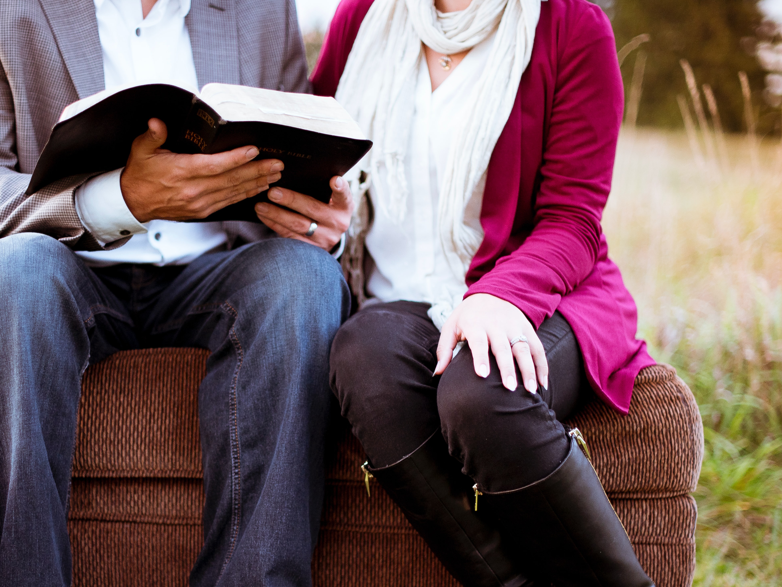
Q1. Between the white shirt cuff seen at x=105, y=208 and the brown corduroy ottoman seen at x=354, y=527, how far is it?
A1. 56 centimetres

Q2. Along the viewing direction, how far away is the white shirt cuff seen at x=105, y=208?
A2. 136 centimetres

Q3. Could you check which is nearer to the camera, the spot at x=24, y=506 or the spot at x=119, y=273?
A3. the spot at x=24, y=506

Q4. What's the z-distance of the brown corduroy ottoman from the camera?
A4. 143 centimetres

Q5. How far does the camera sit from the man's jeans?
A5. 135 centimetres

